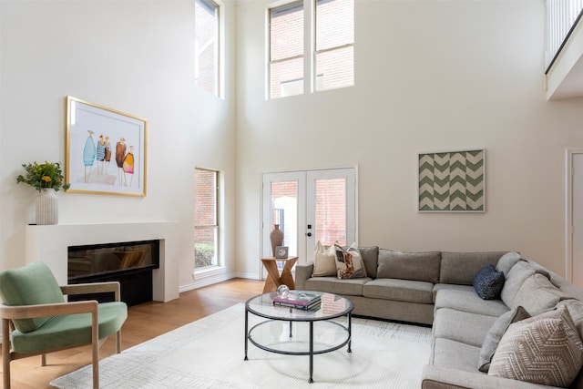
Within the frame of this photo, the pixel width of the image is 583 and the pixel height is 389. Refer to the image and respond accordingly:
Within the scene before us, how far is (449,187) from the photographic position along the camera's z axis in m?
5.03

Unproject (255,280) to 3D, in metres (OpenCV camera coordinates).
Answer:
(-0.64, 1.53, 6.45)

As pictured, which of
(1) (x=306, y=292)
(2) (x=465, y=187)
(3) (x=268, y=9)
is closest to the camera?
(1) (x=306, y=292)

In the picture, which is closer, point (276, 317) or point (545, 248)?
point (276, 317)

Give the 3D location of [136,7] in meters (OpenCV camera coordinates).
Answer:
(-2.08, -2.50, 4.83)

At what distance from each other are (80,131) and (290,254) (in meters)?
3.62

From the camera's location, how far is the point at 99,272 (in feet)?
13.8

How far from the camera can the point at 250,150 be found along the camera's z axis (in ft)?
21.7

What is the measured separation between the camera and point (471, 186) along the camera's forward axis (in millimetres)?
4926

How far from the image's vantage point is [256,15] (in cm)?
665

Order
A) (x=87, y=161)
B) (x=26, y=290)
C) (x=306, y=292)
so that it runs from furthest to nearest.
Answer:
1. (x=87, y=161)
2. (x=306, y=292)
3. (x=26, y=290)

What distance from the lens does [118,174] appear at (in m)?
4.57

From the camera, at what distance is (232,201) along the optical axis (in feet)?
22.0

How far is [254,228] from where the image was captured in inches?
257

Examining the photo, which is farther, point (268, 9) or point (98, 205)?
point (268, 9)

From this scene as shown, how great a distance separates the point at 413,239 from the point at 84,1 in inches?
205

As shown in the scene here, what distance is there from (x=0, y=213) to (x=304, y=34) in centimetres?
509

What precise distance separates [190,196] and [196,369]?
10.8 ft

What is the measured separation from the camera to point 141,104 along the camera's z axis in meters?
4.91

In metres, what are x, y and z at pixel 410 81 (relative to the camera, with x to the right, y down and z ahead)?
(1.76, -1.68, 5.35)

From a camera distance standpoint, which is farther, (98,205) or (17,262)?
(98,205)

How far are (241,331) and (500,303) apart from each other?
8.15ft

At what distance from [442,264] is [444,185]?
4.26ft
